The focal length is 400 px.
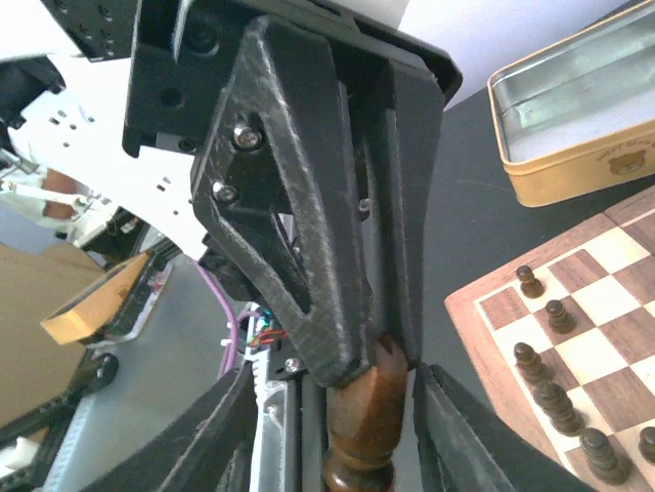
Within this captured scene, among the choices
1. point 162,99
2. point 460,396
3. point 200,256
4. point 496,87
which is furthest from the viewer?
point 496,87

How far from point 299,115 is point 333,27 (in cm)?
3.2

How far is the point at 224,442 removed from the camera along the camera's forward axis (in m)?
0.068

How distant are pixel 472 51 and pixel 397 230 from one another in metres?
0.625

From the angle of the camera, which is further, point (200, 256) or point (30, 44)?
point (200, 256)

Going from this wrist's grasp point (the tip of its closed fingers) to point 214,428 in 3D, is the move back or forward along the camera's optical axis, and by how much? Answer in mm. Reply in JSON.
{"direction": "back", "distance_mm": 32}

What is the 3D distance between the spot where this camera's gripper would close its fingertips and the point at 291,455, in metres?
0.317

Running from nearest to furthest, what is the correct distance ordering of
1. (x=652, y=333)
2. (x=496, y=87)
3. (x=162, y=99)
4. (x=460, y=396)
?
1. (x=460, y=396)
2. (x=162, y=99)
3. (x=652, y=333)
4. (x=496, y=87)

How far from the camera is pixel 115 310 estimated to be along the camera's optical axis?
27.03 inches

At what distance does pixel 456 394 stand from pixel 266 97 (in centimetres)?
7.2

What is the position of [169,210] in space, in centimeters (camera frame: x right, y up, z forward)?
(-14.6, 3.5, 38.0)

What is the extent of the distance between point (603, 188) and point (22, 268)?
5.065 feet

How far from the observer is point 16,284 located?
1254 mm

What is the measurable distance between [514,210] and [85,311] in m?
0.644

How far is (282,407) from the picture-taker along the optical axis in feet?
1.333

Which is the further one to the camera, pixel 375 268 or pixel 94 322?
pixel 94 322

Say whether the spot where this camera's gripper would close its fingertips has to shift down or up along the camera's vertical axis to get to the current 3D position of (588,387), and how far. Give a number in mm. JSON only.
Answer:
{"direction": "down", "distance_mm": 54}

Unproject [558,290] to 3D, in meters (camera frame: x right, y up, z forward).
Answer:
(0.175, -0.032, 0.296)

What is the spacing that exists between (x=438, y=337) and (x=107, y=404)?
1.771 feet

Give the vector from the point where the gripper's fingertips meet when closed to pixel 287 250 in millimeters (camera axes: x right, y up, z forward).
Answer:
(-13, 32, 17)

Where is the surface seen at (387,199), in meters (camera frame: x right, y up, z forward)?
(0.016, 0.012, 0.097)

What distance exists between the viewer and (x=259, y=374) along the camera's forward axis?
460mm

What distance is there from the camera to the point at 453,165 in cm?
50.1

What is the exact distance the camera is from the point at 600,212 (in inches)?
13.53

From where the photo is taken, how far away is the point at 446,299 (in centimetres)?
35.1

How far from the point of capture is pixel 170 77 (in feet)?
0.374

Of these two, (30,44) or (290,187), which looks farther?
(30,44)
